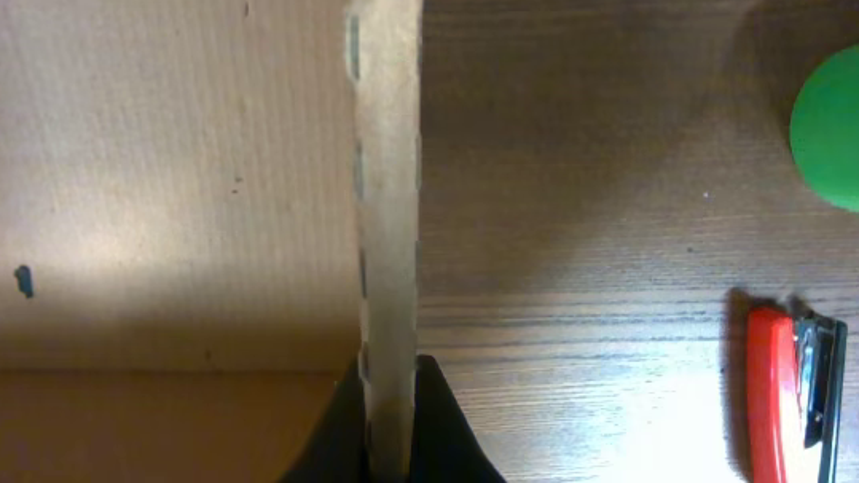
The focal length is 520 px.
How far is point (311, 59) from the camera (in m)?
0.142
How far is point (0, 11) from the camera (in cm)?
13.9
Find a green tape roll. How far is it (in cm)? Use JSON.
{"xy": [848, 129], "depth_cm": 23.6}
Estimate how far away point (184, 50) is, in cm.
14.2
